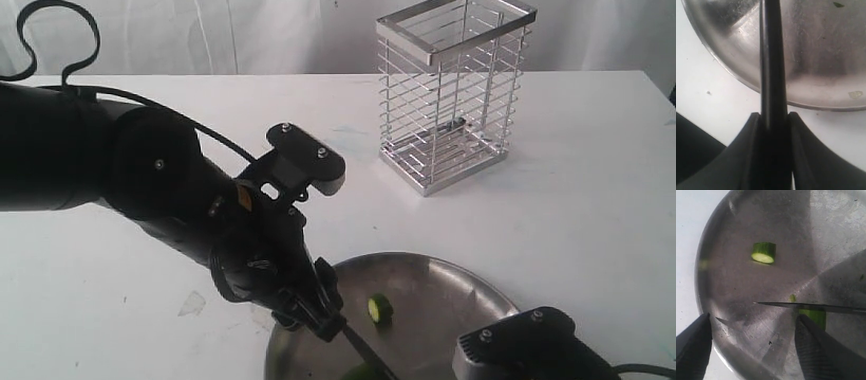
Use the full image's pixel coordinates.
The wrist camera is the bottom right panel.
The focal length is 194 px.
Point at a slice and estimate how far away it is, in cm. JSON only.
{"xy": [763, 253], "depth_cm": 17.0}
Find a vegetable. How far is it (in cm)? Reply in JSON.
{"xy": [817, 317], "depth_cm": 17.0}
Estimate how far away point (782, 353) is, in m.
0.187
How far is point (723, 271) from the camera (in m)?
0.194
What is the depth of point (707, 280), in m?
0.190
